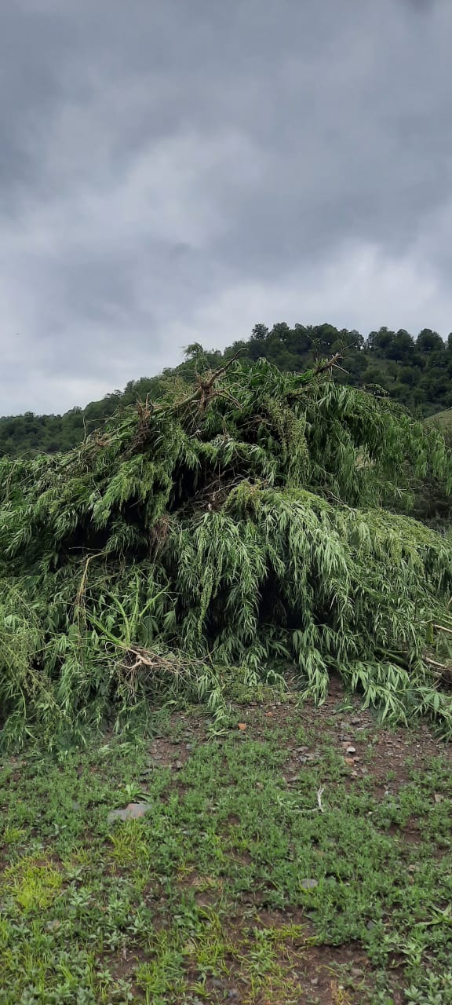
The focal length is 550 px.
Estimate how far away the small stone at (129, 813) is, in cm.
288.3
